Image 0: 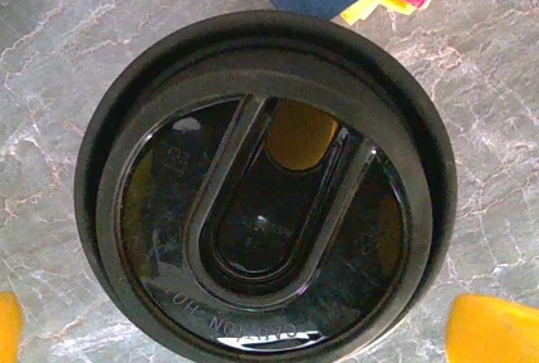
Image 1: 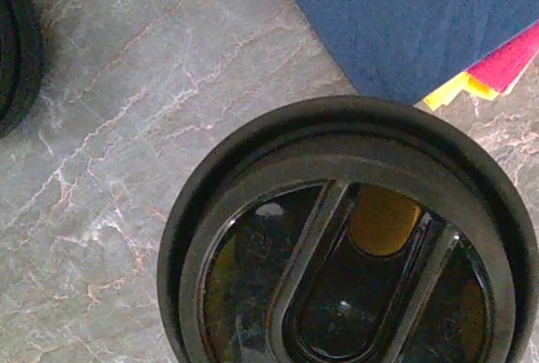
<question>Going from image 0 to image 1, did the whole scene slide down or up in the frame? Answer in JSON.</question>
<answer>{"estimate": "down"}</answer>
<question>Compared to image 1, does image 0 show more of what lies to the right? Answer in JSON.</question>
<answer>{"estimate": "yes"}</answer>
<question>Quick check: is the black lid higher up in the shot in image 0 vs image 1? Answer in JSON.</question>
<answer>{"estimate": "yes"}</answer>
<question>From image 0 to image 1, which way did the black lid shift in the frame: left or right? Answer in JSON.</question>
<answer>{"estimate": "right"}</answer>
